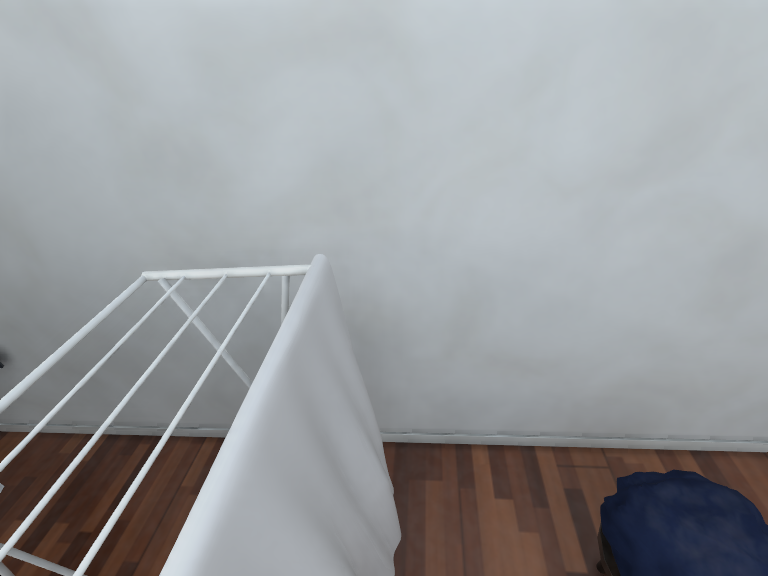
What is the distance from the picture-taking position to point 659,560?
29.58 inches

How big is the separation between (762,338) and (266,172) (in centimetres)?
152.9

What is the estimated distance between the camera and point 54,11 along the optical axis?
31.49 inches

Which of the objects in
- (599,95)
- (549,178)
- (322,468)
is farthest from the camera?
(549,178)

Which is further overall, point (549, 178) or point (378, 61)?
point (549, 178)

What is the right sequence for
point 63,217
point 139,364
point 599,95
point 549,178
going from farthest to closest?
point 139,364 → point 63,217 → point 549,178 → point 599,95

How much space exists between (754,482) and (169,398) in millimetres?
2284

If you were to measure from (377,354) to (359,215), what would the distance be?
21.03 inches

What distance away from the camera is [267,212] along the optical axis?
1031 mm

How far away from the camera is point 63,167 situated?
39.83 inches

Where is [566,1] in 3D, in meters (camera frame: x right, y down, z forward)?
(0.351, -0.550, 0.708)

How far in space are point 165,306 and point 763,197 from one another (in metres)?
1.73

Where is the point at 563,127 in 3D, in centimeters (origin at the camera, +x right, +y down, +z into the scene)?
(40.7, -36.3, 83.5)

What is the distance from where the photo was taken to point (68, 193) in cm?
105.7

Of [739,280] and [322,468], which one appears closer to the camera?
[322,468]

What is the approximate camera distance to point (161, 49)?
822 millimetres

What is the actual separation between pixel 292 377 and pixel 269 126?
623 millimetres

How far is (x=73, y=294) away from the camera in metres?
1.29

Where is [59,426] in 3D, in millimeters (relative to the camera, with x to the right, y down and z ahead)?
(-1584, 676, 1800)

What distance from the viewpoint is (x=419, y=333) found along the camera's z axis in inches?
48.73

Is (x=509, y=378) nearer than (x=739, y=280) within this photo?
No

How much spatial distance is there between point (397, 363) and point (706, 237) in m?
0.96

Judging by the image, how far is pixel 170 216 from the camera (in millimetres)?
1069
